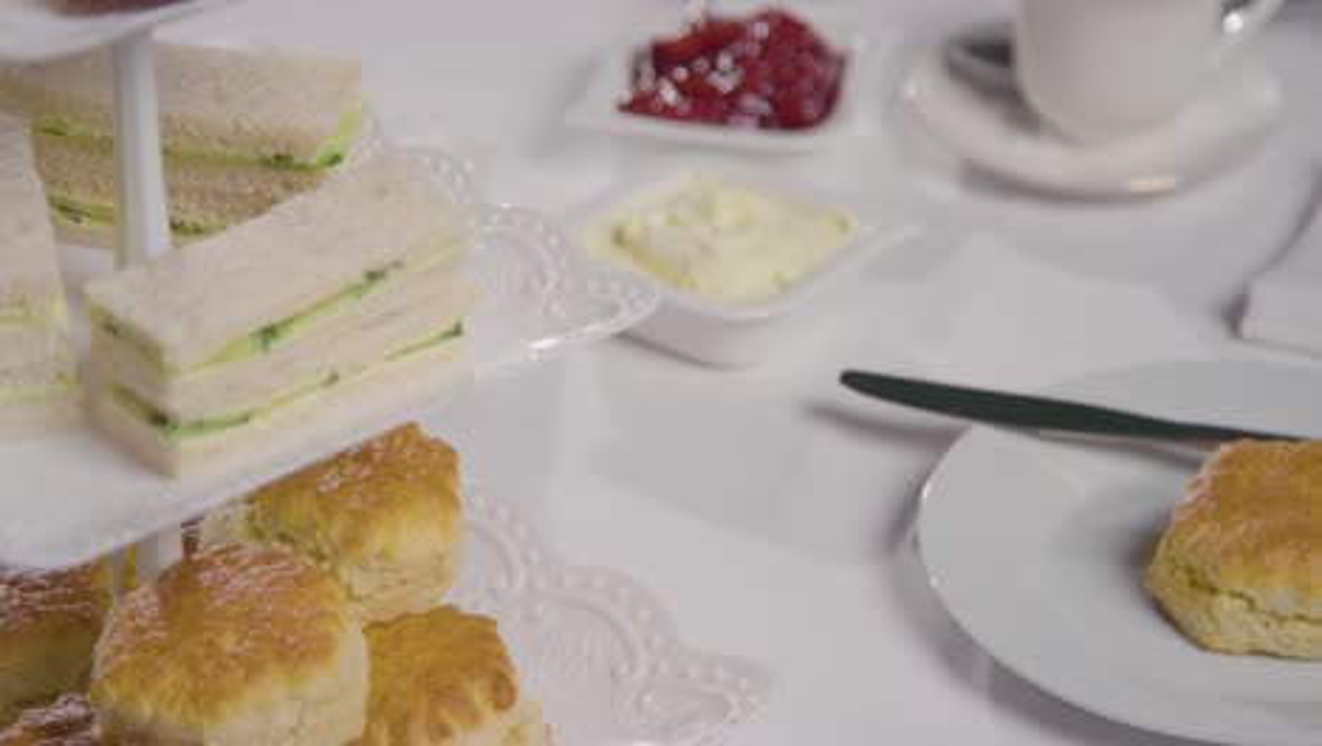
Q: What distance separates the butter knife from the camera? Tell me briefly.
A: It's about 85.7 centimetres away.
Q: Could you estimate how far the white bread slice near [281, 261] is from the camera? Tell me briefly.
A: Looks like 69.9 centimetres.
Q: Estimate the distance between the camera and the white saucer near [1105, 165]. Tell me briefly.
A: The white saucer near [1105, 165] sits about 101.8 centimetres away.
